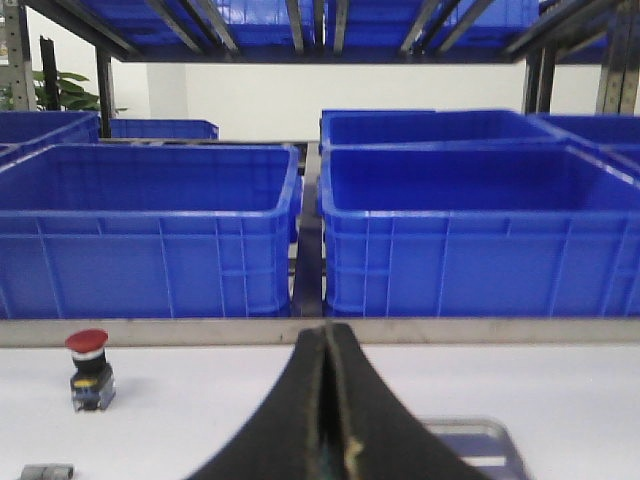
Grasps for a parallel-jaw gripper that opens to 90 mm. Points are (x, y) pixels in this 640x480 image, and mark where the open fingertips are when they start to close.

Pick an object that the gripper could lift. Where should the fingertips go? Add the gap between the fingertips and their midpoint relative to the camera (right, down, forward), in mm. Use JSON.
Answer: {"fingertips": [[58, 374], [122, 357]], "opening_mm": 58, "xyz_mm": [-230, 135, 489]}

